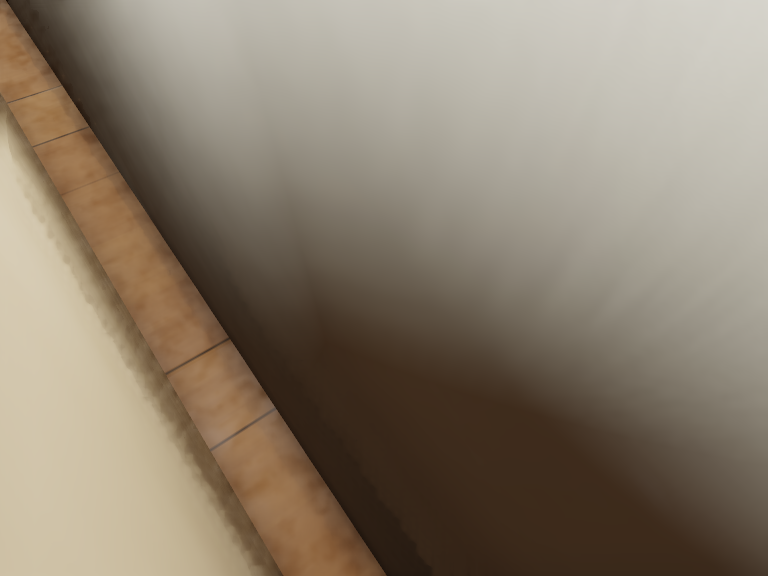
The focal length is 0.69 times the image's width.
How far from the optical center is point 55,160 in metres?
0.93

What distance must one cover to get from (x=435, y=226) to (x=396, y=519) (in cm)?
34.2

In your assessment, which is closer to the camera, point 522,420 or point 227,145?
point 522,420

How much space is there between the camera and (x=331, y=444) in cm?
51.7

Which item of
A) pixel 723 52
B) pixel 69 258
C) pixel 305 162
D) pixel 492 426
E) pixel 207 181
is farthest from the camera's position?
pixel 207 181

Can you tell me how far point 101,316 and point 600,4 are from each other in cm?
23.0

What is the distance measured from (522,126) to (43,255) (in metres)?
0.14

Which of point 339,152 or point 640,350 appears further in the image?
point 339,152

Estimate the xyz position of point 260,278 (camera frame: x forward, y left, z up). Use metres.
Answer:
(0.412, 0.095, 0.007)

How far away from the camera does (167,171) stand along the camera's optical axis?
0.52 meters

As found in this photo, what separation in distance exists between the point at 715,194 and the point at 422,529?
346mm

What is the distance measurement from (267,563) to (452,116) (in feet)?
1.31

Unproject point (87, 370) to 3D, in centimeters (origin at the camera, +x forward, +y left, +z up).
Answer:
(11.6, 6.4, -1.8)

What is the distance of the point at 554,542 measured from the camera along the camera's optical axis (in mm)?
207

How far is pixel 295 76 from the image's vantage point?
19.4cm

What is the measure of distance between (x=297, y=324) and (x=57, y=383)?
304 mm

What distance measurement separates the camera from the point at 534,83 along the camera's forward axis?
4.24 inches

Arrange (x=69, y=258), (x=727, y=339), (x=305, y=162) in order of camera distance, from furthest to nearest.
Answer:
(x=69, y=258) → (x=305, y=162) → (x=727, y=339)

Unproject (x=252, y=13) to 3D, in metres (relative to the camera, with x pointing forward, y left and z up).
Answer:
(0.197, 0.049, 0.101)

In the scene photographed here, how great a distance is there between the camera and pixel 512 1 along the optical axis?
10.2 cm

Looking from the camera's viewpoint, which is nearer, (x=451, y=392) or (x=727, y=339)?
(x=727, y=339)

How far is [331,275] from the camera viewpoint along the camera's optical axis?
270 mm

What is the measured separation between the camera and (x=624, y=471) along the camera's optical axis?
0.15 metres
